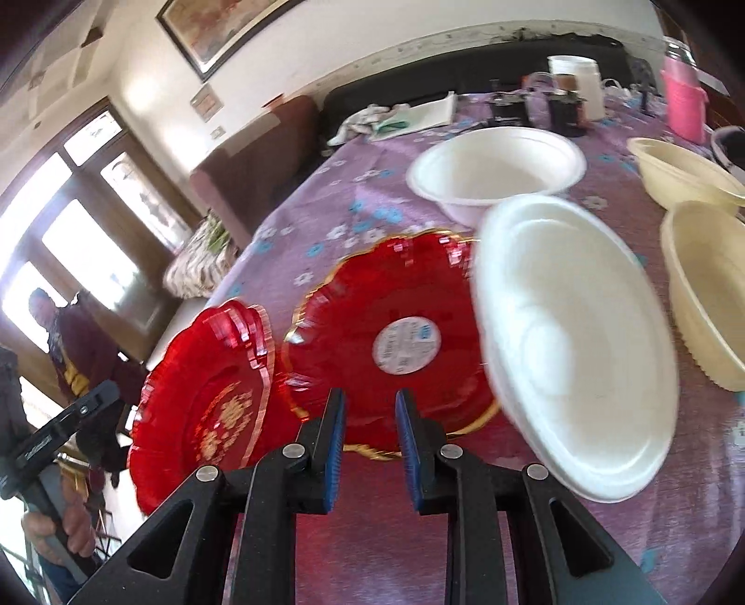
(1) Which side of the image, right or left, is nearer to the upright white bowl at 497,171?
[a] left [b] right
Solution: b
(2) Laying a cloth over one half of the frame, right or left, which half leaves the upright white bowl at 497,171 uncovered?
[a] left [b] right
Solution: a
